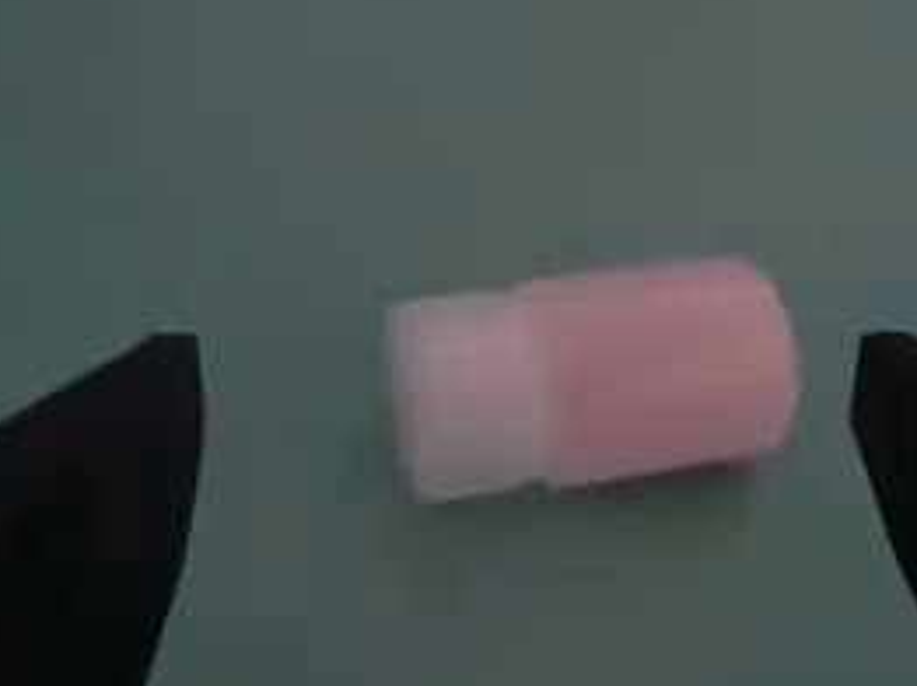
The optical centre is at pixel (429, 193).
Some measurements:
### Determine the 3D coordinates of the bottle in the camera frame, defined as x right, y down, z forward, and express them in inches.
(1.1, 1.1, 6.9)

